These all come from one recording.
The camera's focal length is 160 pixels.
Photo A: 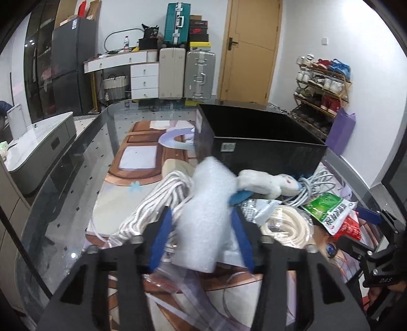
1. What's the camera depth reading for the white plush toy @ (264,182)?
5.6 inches.
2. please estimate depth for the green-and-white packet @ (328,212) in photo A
5.6 inches.
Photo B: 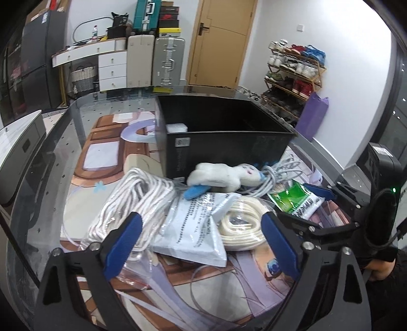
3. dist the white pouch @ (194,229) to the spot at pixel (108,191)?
4.4 inches.
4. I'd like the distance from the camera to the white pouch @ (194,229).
5.0 inches.
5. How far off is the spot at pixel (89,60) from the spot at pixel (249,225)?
85.8 inches.
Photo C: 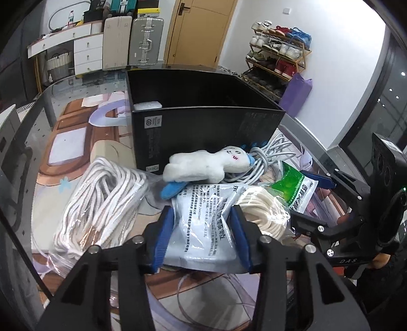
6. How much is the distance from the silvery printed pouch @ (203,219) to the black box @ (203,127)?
2.9 inches.
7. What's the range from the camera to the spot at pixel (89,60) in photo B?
45.1 inches.
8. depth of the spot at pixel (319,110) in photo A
46.1 inches.
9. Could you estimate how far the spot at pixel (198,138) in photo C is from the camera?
5.4 inches.
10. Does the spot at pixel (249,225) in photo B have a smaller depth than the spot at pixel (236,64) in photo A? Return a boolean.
True
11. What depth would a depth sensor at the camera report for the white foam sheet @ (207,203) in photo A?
4.6 inches.
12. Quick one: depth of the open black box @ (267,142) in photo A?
5.9 inches.
